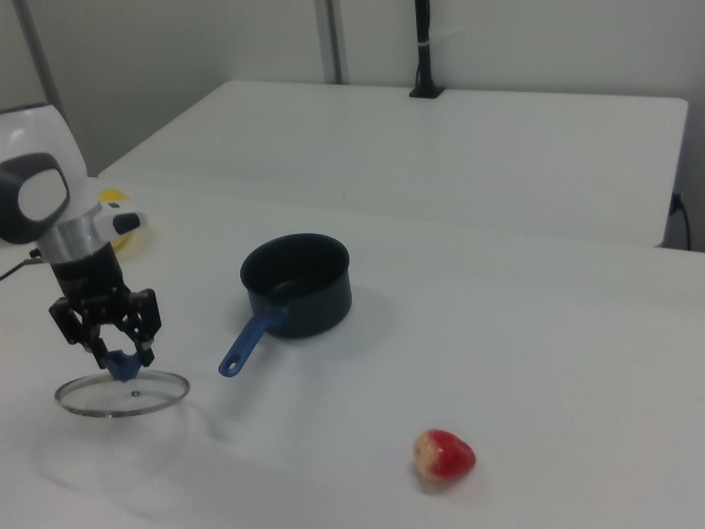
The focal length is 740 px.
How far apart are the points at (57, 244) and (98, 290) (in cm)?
7.7
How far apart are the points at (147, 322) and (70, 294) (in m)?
0.10
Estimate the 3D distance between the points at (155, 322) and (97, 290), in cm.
8.9
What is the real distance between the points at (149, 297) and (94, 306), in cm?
7.3
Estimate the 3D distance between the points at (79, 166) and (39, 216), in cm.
10.2
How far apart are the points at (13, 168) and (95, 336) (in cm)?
29.3
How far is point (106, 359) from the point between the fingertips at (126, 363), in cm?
3.0
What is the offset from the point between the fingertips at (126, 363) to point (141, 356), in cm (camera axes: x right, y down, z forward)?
2.6, -1.4, -2.7
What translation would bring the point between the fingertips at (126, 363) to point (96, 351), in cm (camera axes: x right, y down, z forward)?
-3.7, -1.8, -1.2
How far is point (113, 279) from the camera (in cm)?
90.1
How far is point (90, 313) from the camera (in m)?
0.92
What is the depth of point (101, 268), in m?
0.88
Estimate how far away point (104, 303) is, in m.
0.92
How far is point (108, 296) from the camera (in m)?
0.91
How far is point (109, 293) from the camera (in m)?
0.91
